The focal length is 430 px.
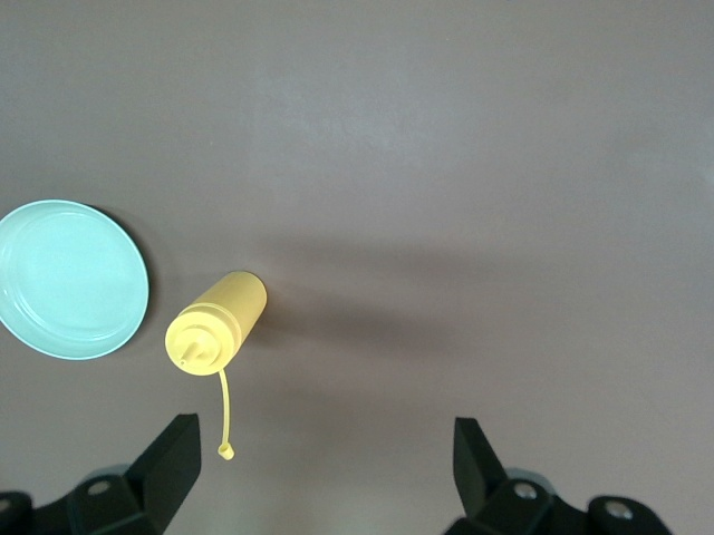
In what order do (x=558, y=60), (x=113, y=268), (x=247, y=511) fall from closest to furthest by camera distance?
(x=558, y=60), (x=113, y=268), (x=247, y=511)

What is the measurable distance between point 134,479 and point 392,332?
449mm

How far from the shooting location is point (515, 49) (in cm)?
48.0

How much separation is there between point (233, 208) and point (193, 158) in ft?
0.243

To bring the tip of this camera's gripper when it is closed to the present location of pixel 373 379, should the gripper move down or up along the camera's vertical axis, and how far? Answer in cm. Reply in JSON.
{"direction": "down", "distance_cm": 8.4}

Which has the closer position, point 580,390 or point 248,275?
point 248,275

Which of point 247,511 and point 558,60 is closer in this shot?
point 558,60

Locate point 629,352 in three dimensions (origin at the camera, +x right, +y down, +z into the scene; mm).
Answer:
(350, 108, 555)

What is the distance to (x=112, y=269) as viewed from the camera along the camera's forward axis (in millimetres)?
532

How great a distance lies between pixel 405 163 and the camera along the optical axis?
0.507 metres

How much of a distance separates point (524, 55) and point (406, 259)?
10.50 inches

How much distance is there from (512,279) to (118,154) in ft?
1.637

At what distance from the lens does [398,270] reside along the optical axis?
1.750 feet

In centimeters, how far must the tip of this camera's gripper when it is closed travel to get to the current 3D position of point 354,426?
44.2

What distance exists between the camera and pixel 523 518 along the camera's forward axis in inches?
3.72

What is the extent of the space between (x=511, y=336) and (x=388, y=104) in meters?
0.323

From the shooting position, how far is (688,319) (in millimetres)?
545

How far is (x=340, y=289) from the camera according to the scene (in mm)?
539

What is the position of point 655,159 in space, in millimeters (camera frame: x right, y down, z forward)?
(349, -129, 504)

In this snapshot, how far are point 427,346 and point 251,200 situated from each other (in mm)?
285

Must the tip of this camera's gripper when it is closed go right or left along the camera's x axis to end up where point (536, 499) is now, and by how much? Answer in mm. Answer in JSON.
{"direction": "right", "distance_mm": 52}

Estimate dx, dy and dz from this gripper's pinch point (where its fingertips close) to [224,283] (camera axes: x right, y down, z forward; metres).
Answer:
(-0.137, -0.044, 0.310)

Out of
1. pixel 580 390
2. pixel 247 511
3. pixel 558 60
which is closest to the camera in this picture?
pixel 558 60

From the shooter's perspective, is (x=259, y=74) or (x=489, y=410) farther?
(x=489, y=410)

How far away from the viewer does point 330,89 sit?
49.1cm

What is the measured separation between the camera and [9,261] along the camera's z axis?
0.526 meters

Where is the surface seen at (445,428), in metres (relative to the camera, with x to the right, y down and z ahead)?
(0.116, 0.214, 0.578)
